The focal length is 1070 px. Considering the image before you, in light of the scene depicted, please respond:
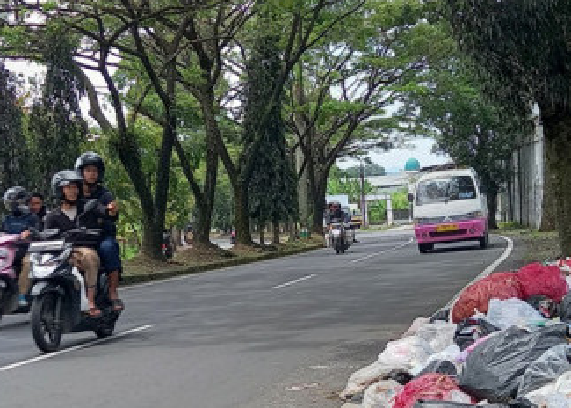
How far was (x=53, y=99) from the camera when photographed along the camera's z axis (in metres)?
27.6

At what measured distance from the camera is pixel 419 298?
14557 millimetres

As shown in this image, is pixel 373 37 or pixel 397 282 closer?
pixel 397 282

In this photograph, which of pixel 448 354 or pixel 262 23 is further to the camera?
pixel 262 23

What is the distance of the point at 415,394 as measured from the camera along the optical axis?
20.1 feet

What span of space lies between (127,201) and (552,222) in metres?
16.2

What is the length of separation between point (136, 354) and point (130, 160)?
66.5 ft

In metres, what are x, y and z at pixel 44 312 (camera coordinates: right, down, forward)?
(-2.30, 1.03, 10.05)

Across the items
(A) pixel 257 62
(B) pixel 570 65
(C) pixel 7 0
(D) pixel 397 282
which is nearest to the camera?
(B) pixel 570 65

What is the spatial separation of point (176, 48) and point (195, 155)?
14384 mm

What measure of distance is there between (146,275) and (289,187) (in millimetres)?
20510

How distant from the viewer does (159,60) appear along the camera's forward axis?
3306 cm

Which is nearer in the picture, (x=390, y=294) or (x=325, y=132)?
(x=390, y=294)

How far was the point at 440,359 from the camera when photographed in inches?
275

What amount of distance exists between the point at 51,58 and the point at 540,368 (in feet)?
75.2

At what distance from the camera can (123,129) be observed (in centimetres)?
2944

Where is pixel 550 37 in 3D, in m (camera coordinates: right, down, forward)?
(3.29, -2.05, 13.56)

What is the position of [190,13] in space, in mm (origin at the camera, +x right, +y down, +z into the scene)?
(-2396, -4776, 27197)

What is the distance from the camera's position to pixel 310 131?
4841 centimetres

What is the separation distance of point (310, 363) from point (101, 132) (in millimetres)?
25139

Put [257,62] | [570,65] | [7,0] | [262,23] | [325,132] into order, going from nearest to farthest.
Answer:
1. [570,65]
2. [7,0]
3. [262,23]
4. [257,62]
5. [325,132]

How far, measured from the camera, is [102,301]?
11000 millimetres

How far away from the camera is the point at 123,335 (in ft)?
37.6
